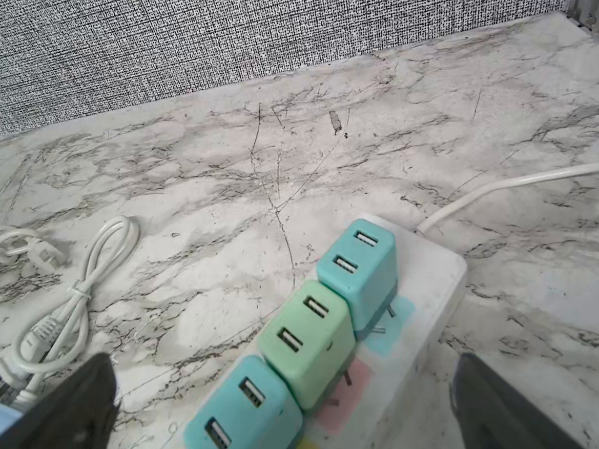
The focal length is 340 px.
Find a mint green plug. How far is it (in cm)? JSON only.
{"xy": [306, 340], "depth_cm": 15.1}
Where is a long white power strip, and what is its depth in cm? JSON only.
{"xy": [354, 422], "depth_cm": 16.5}
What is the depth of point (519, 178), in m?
0.275
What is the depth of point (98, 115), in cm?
60.6
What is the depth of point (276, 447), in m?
0.144
